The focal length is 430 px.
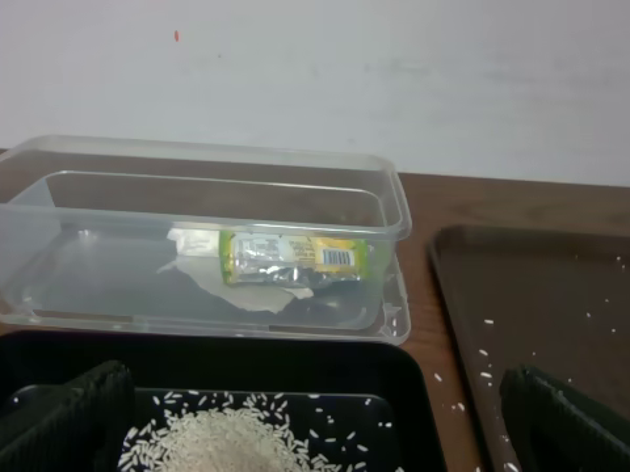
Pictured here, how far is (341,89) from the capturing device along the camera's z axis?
0.563m

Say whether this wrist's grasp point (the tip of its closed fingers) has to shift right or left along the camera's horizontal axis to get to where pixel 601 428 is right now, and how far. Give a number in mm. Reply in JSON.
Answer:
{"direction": "right", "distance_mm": 44}

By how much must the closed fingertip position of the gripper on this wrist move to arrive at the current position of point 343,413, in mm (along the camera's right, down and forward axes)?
(18, 79, 175)

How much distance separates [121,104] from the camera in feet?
1.917

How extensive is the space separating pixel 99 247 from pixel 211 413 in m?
0.137

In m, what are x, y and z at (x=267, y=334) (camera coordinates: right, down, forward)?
(-0.036, 0.074, 0.320)

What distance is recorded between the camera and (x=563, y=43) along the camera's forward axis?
0.522 metres

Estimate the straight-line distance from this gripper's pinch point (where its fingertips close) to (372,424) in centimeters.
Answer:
19.3

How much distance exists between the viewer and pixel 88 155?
38.8 centimetres

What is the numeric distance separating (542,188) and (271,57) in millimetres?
413

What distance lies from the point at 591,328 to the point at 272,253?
0.272 meters

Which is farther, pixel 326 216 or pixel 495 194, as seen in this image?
pixel 495 194

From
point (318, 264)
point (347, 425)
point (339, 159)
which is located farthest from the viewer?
point (339, 159)

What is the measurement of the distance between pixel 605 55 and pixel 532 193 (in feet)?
0.619

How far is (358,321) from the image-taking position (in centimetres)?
33.4

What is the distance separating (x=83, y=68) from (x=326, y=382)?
528 mm

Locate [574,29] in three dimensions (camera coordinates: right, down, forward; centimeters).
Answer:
(31.7, -25.3, 51.4)

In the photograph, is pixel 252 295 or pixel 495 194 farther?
pixel 495 194

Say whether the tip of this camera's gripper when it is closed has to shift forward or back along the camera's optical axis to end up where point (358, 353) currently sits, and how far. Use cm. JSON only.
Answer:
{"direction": "forward", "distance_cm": 17.7}

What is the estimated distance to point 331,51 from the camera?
1.768 ft

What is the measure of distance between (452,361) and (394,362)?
0.234 ft

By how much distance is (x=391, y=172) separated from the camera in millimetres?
357

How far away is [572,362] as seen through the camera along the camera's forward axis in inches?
12.39

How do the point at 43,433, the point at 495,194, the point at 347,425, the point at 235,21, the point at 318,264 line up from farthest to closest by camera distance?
1. the point at 495,194
2. the point at 235,21
3. the point at 318,264
4. the point at 347,425
5. the point at 43,433

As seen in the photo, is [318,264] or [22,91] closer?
[318,264]

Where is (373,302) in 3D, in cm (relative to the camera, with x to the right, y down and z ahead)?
(4.4, 5.0, 32.2)

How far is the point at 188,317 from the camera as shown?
1.085 ft
